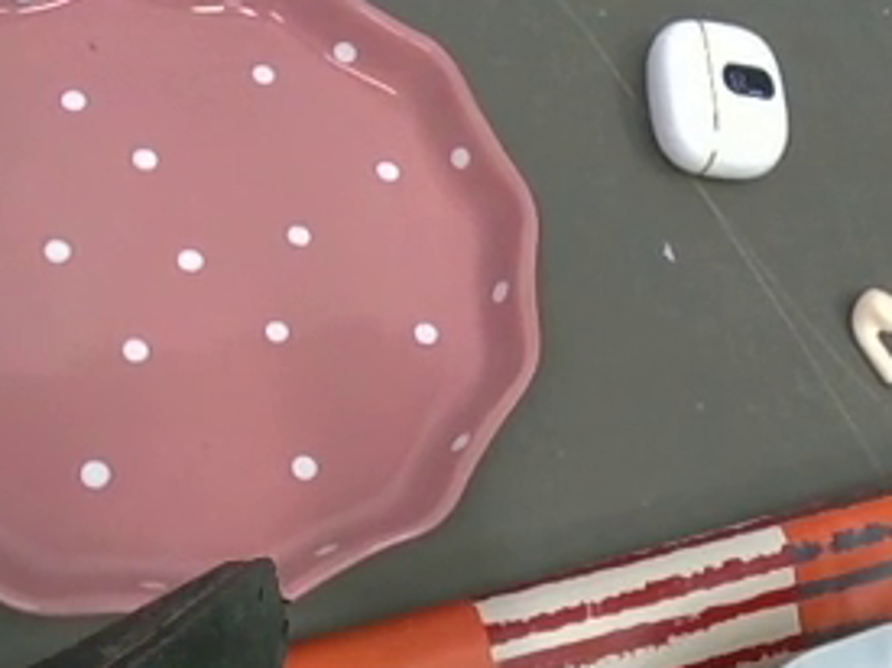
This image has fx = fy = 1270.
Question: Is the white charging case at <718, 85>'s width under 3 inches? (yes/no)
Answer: Yes

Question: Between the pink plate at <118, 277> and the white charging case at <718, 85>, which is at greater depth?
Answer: The white charging case

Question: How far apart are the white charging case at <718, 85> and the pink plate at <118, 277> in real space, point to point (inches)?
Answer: 7.5 inches

